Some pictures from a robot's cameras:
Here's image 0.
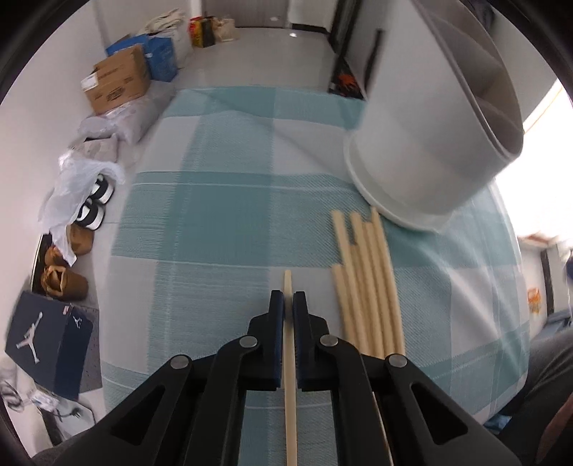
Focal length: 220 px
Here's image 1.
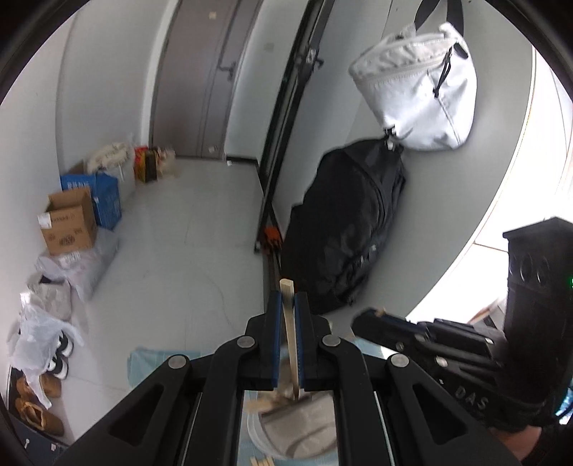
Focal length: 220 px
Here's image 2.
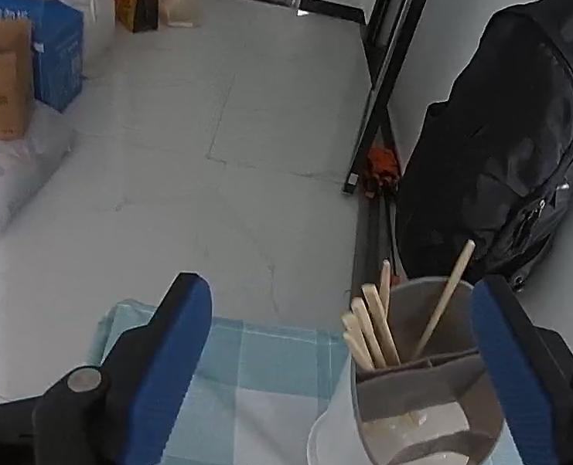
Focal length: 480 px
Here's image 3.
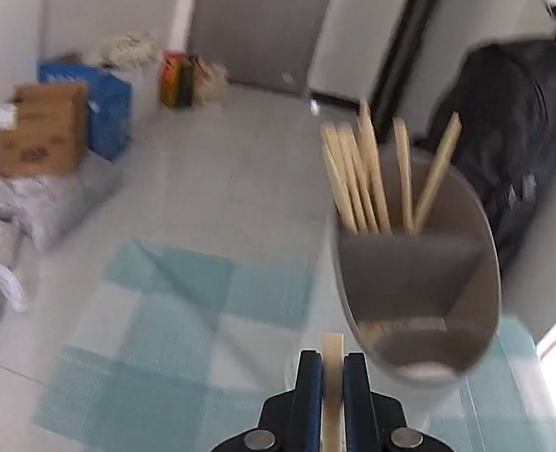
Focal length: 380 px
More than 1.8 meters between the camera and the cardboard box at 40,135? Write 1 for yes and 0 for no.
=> 0
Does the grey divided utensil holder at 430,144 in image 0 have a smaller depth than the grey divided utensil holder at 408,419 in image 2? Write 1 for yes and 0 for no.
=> 1
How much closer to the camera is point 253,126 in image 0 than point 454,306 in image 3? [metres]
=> 0.054
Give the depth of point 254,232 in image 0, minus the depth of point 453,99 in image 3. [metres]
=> -0.385
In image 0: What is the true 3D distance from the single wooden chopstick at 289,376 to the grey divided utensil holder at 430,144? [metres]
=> 0.143
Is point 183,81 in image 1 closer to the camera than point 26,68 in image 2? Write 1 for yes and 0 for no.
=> 0
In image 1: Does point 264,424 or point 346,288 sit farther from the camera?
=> point 346,288
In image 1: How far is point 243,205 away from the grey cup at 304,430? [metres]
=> 1.469
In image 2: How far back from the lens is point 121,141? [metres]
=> 1.229
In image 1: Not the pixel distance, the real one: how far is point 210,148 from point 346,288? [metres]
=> 2.149
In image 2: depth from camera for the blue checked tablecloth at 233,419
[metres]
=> 0.363
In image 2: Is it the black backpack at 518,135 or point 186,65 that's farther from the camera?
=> point 186,65
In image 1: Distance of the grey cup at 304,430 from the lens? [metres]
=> 0.173
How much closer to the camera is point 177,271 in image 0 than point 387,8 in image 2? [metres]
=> 1.858
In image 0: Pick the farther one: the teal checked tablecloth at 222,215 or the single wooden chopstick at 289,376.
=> teal checked tablecloth
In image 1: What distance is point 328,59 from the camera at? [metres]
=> 0.748
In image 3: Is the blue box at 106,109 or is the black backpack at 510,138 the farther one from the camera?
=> blue box
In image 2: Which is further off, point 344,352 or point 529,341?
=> point 344,352
